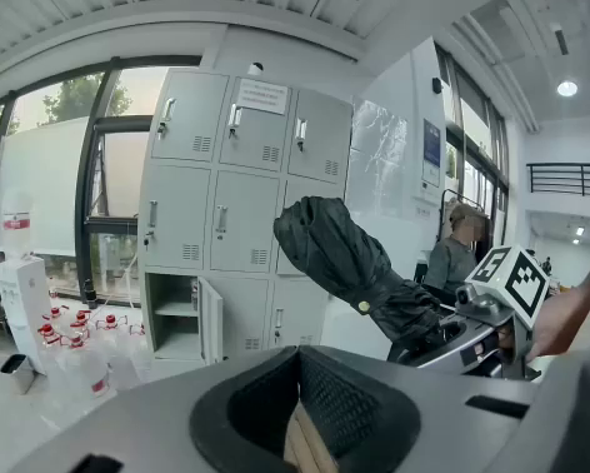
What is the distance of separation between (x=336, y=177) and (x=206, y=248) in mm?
691

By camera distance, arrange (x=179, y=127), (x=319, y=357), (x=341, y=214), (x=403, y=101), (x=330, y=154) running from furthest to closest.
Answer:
1. (x=403, y=101)
2. (x=330, y=154)
3. (x=179, y=127)
4. (x=341, y=214)
5. (x=319, y=357)

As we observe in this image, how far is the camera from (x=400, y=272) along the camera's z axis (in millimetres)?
1014

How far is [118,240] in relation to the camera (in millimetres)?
1321

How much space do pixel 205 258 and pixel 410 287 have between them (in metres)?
0.78

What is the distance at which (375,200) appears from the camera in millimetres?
1025

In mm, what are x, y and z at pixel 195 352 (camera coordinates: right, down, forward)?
(-529, 603, 813)

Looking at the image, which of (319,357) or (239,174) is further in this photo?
(239,174)

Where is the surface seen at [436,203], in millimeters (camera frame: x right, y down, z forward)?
(1499, -382, 1739)

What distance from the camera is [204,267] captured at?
76.8 centimetres

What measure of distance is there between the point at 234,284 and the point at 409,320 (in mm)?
768

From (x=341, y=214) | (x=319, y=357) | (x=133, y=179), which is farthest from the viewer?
(x=133, y=179)

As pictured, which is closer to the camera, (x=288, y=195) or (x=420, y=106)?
(x=288, y=195)

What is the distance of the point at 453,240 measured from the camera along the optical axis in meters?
1.04

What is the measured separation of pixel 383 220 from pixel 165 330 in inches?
54.76

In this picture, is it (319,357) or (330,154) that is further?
(330,154)

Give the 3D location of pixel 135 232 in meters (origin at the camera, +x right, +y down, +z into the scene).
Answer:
(-1.323, -0.067, 1.295)

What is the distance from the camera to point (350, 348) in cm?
95.2

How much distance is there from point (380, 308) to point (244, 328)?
82.9cm

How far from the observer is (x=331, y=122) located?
0.88m

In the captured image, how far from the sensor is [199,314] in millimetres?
773

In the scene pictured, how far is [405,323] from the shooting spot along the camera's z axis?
16.7 centimetres

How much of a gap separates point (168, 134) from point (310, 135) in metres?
0.64
